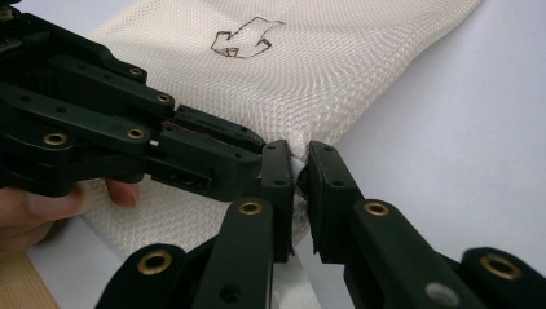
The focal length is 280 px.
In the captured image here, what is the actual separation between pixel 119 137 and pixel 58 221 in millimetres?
120

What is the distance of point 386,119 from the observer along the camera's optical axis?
0.583ft

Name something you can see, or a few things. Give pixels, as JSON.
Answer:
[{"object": "mesh", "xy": [299, 142]}]

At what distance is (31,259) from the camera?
0.488 ft

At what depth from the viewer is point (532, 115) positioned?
0.168 meters

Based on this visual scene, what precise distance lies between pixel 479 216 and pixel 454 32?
15.6 centimetres

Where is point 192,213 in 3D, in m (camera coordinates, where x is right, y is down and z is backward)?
(-0.039, 0.029, -0.137)

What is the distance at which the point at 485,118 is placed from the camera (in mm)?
170

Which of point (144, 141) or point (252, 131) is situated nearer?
point (144, 141)

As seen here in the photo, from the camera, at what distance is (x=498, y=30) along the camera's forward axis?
21.6 centimetres

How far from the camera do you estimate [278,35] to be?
0.766 ft

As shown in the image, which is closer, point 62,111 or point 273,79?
point 62,111

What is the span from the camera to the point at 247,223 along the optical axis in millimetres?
63

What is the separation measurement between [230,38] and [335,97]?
153 mm

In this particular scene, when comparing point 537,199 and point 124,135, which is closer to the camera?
point 124,135

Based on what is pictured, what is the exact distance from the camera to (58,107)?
94 mm

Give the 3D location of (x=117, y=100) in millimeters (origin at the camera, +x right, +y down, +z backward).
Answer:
(-56, -20, -101)

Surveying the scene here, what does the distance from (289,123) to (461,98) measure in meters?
0.139
